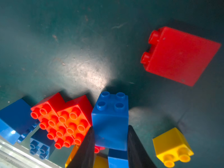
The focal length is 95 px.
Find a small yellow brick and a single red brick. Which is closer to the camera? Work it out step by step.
Small yellow brick: pixel (173, 145), depth ≈ 9.9 cm
Single red brick: pixel (180, 56), depth ≈ 7.0 cm
Comparison: 7.0 < 9.9
Answer: single red brick
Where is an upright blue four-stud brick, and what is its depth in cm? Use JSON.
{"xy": [110, 116], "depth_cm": 8.1}
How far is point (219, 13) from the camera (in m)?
0.070
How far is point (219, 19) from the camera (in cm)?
7.1
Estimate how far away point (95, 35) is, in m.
0.091
